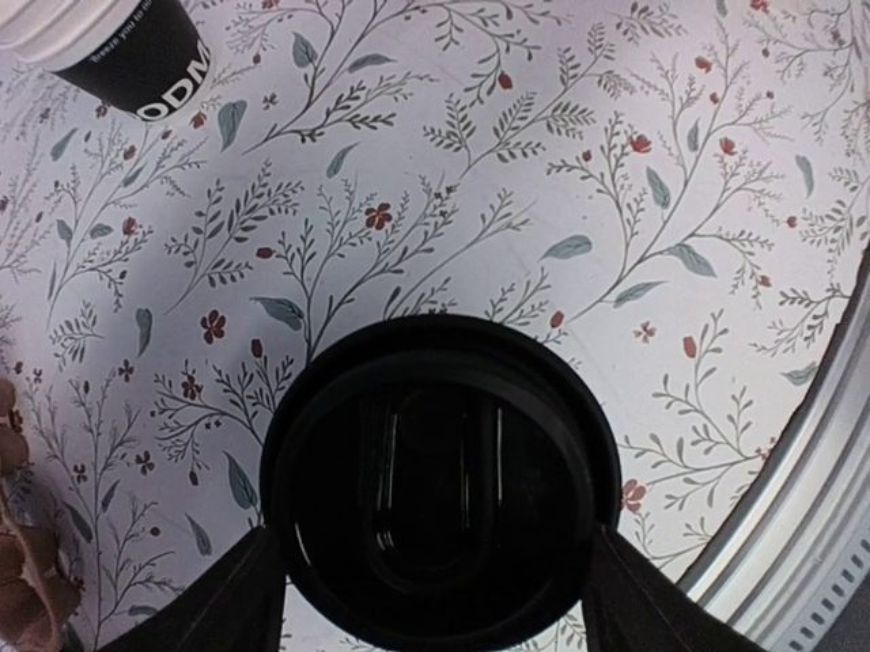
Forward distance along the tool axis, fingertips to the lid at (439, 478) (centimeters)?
1.4cm

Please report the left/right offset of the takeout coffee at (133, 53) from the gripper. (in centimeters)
left: 14.8cm

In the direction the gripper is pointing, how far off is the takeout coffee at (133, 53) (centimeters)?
14.8cm

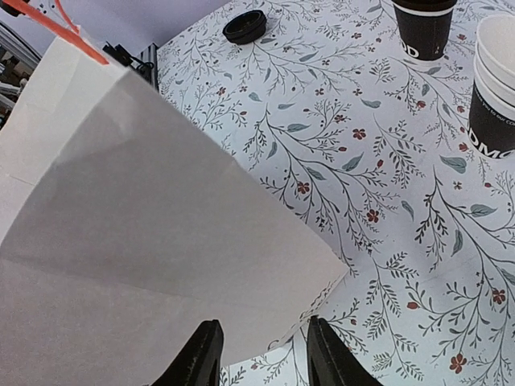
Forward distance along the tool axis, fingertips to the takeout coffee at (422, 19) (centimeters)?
23.2cm

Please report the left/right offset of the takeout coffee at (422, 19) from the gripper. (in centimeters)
right: 18.9cm

